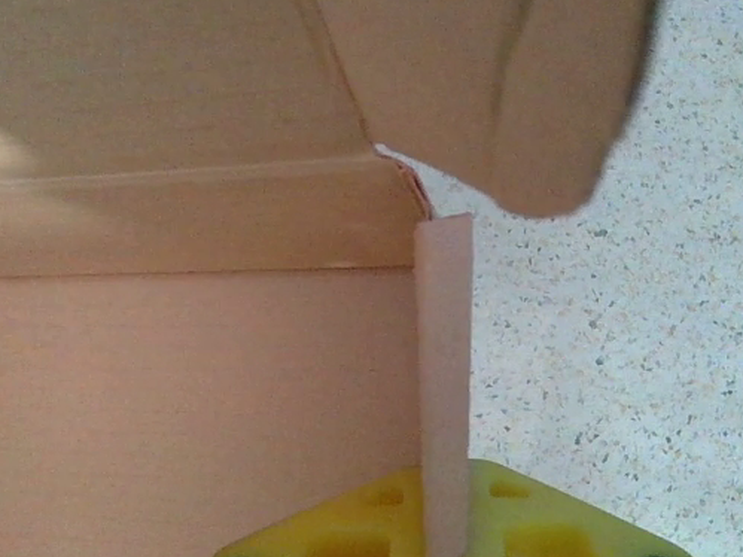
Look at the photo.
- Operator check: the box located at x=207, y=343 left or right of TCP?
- Confirmed: left.
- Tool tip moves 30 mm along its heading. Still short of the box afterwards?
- Yes
